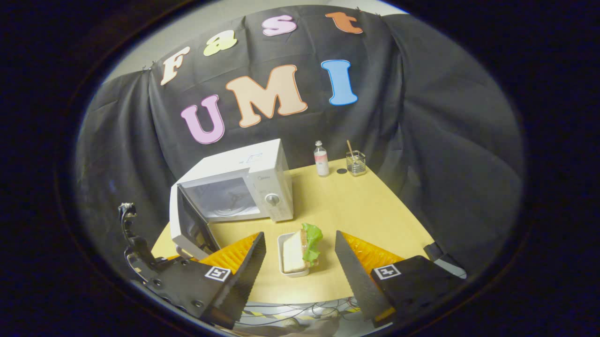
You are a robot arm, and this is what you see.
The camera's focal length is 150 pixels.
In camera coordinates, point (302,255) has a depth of 28.7 centimetres.
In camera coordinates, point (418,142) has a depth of 67.0 centimetres.
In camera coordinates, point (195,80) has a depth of 51.7 centimetres.
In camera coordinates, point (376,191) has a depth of 56.6 centimetres.
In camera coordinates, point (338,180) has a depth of 70.4 centimetres.
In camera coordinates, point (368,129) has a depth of 78.5 centimetres.
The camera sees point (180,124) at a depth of 65.4 centimetres.
